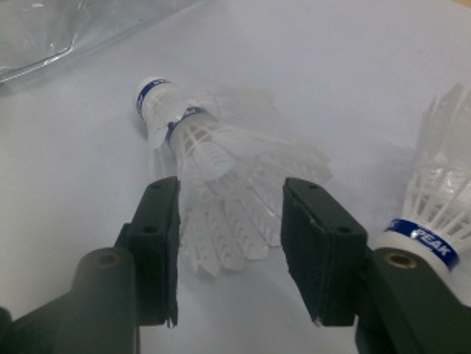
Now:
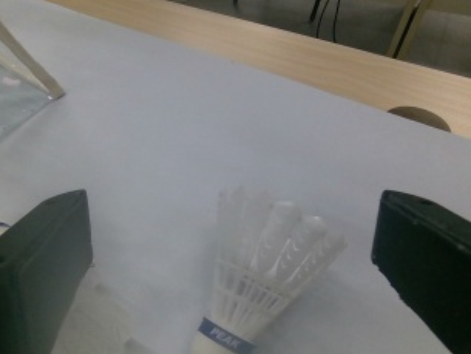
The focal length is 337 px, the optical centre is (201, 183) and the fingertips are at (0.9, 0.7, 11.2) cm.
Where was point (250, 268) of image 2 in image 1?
out of view
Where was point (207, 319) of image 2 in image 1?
[407, 220]
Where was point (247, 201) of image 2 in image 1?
out of view
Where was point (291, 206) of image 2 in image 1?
out of view
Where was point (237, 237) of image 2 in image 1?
out of view
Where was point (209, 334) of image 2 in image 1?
[410, 235]
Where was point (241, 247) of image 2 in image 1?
out of view
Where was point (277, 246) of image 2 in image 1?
out of view
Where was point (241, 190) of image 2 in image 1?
out of view
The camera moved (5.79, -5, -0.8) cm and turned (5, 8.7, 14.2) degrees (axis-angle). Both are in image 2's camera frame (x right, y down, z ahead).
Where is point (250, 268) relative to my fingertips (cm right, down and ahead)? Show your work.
Match in image 1: out of view, so can't triangulate
Depth ≈ 13.9 cm
Right of the camera = (x - centre x) * depth / focal length = (250 - 201) * 13.9 / 337 = 2.0 cm
Down from the camera = (y - centre y) * depth / focal length = (268 - 183) * 13.9 / 337 = 3.5 cm
Offset = (right, down, depth) - fingertips = (2.0, 3.5, 13.9) - (0.9, 0.7, 11.2) = (1.1, 2.8, 2.7) cm
If I closed now, would that point be between the fingertips? no
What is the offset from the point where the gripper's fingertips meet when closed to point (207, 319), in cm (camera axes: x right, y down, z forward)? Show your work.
Match in image 1: (407, 220)
Lens distortion: small
Corrected for the turn = (407, 220) rotated by (-5, -8.7, -14.2) degrees = (350, 204)
Shift in x = 350 - 207 = 143 px
Pixels from centre = 350 - 201 = 149 px
Depth = (focal length * move right - pixels from centre * move ahead) / shift = (337 * 5.79 - 149 * (-0.8)) / 143 = (1951.23 - (-119.2)) / 143 = 2070.43 / 143 = 14.5 cm
Right of the camera = (x - centre x) * depth / focal length = (207 - 201) * 14.5 / 337 = 0.3 cm
Down from the camera = (y - centre y) * depth / focal length = (319 - 183) * 14.5 / 337 = 5.9 cm
Offset = (right, down, depth) - fingertips = (0.3, 5.9, 14.5) - (0.9, 0.7, 11.2) = (-0.6, 5.2, 3.3) cm
If I closed now, would that point be between the fingertips? no
